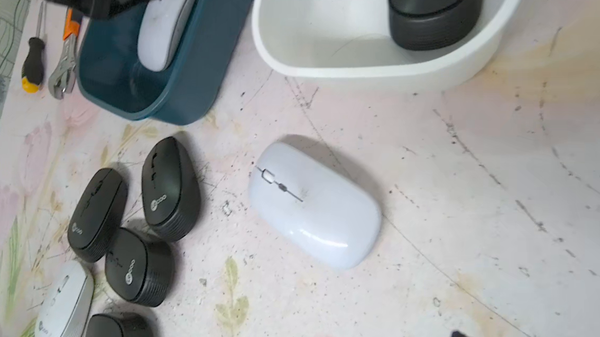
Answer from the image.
**Which would survive longer if the image were gradually cropped from the right: the neighbour black mouse at (95,222) or the white Lecoo mouse at (306,199)?**
The neighbour black mouse

**Swiping on a touchscreen showing this image from the white Lecoo mouse at (306,199) straight over to the neighbour black mouse at (95,222), would the swipe go left or right?**
Left

